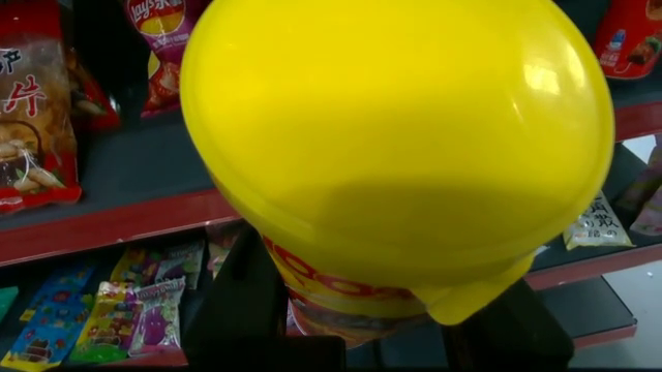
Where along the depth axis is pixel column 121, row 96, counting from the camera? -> I'd say 20.2 inches.
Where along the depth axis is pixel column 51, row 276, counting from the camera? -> I'd say 30.4 inches.
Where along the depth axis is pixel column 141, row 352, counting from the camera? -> I'd say 25.3 inches.
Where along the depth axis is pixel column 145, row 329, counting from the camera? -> I'd say 26.2 inches.
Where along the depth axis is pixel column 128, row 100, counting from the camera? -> I'd say 20.0 inches.
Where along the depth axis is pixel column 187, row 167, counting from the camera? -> I'd say 15.0 inches.
